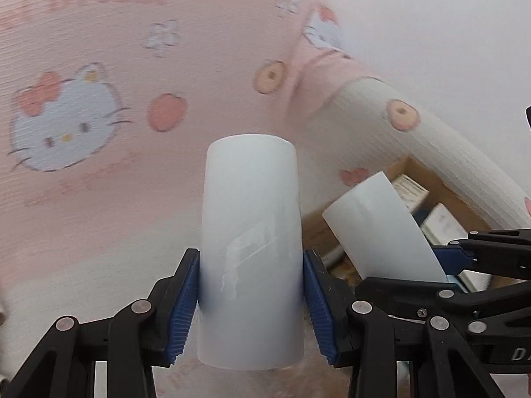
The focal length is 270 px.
Prompt: With the gripper camera view in mind, would the white cardboard tube be wider than 2 cm?
Response: yes

Prompt: Could you work out how the cream bolster at (x=426, y=150) must move to reach the cardboard box at (x=411, y=175), in terms of the camera's left/right, up/down and forward/back? Use centimetres. Use signs: + is right and down and forward.
Response: [-2.8, 3.9, 0.9]

Prompt: What horizontal direction, left or right, takes the white cardboard tube to the cardboard box at (x=411, y=175) in this picture?
Response: right

Prompt: Tell me whether the cardboard box at (x=411, y=175) needs to go down or up in the image to reach the white cardboard tube.
Response: down

Prompt: quick depth q: does the white cardboard tube need to go farther from the cam or closer to the cam to get to the cardboard box at (x=411, y=175)?
Response: farther

